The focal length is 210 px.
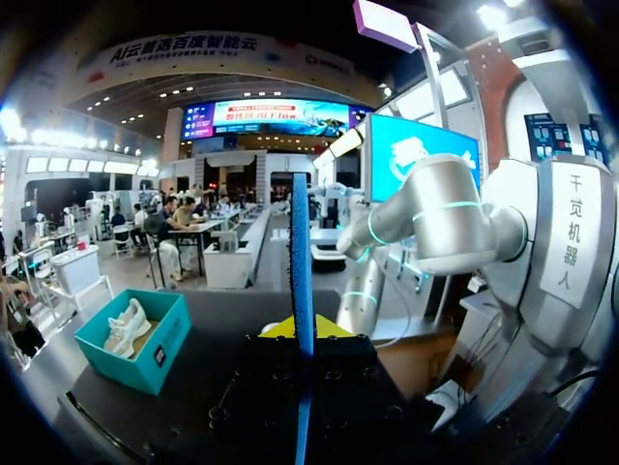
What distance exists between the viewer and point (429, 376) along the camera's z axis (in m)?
1.074

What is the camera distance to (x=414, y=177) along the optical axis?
0.907 ft

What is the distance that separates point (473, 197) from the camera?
0.221 meters

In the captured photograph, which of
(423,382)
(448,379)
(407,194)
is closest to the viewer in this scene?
(407,194)

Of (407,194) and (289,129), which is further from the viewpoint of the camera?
(289,129)

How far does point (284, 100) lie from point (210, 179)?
330.6 cm

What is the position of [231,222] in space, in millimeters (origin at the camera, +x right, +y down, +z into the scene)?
(-1549, -302, 3953)

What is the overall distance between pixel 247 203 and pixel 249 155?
1.507 meters

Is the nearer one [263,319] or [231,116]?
[263,319]

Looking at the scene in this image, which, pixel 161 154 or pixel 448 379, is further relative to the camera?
pixel 161 154

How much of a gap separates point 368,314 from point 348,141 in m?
5.596

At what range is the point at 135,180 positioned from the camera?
4.485m

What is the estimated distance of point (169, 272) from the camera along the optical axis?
8.263 feet

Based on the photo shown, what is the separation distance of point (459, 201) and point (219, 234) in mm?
2676

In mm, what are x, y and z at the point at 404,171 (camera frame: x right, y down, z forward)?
(704, -474, 1319)

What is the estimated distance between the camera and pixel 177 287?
241.7cm

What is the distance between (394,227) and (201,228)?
3133 millimetres

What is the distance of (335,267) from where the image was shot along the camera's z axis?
3.301 meters

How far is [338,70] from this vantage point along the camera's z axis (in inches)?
151.27

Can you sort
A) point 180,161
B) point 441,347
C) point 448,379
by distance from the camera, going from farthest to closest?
point 180,161 > point 441,347 > point 448,379

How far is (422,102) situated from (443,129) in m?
1.808

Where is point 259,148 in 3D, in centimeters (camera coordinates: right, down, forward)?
(-149.2, -273.3, 579.7)

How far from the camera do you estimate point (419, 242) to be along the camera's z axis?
28.2 centimetres
